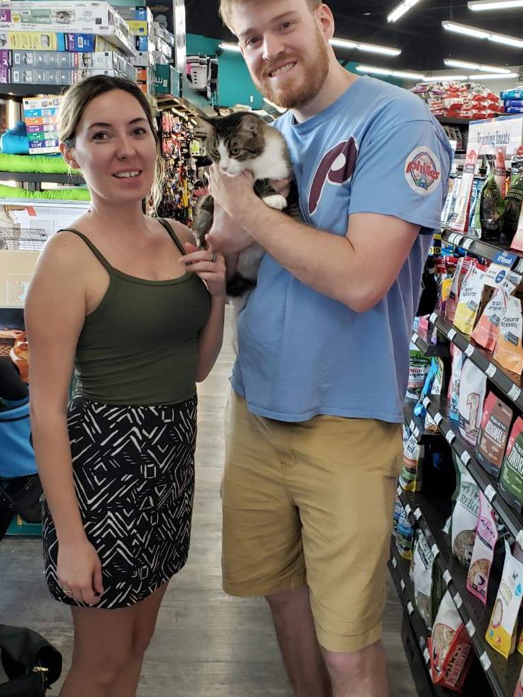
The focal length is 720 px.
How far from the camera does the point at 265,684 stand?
2615 mm

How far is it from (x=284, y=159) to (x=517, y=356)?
914mm

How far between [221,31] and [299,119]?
21997 mm

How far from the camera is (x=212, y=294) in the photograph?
1761 millimetres

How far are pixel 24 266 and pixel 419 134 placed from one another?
231 cm

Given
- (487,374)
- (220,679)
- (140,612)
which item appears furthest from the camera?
(220,679)

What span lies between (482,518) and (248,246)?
46.7 inches

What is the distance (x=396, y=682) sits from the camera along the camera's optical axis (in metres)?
2.64

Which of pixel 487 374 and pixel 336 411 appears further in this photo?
pixel 487 374

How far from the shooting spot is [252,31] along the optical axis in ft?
5.27

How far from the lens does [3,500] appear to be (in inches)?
118

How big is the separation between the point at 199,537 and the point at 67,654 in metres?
1.06

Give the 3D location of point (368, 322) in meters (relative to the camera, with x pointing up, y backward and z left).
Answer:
(0.06, -1.68, -0.25)

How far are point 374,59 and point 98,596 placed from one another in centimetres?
2624

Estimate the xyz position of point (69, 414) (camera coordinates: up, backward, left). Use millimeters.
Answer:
(-152, -1672, 446)

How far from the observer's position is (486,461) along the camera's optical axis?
89.8 inches

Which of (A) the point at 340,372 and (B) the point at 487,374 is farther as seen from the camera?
(B) the point at 487,374

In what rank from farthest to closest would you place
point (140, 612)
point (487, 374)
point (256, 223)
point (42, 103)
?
point (42, 103), point (487, 374), point (140, 612), point (256, 223)

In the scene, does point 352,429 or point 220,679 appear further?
point 220,679

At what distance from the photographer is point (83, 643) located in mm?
1742

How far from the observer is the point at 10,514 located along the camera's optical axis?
305 cm

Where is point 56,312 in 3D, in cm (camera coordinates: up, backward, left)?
(7, -148, 42)

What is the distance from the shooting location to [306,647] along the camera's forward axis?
2.05 metres
